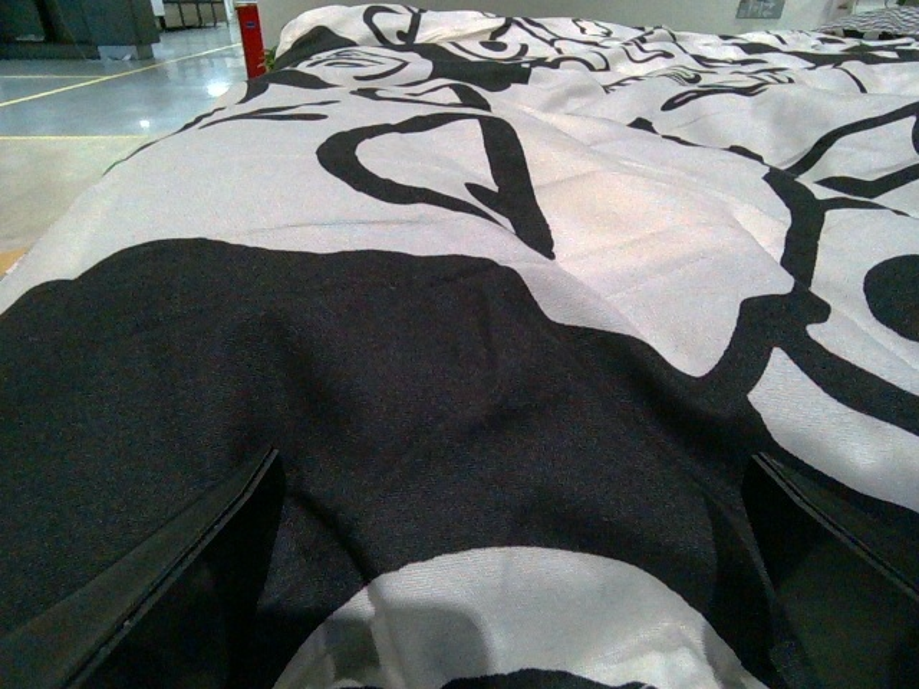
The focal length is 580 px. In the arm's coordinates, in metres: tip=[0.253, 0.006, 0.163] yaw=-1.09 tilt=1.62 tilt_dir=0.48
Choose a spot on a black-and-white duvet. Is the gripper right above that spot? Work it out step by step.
Black-and-white duvet: at (575, 216)
Going straight down, the gripper lands at: (502, 546)
Offset right in the picture ≈ 0.032 m
Offset up in the picture ≈ 0.121 m
Picture right, in the arm's axes = (cos(yaw), sin(yaw)) = (cos(-1.09), sin(-1.09)) = (0.462, -0.887)
Picture up, in the arm's axes = (-sin(yaw), cos(yaw)) = (0.887, 0.462)
Move = offset right · picture right + offset up · picture up = 0.032 · (0.462, -0.887) + 0.121 · (0.887, 0.462) = (0.122, 0.028) m
New position = tip + move = (0.253, 0.006) + (0.122, 0.028) = (0.375, 0.034) m
Length of the move = √(0.122² + 0.028²) = 0.125 m
Lined up (within 0.02 m)? 0.125 ≥ 0.02, so no
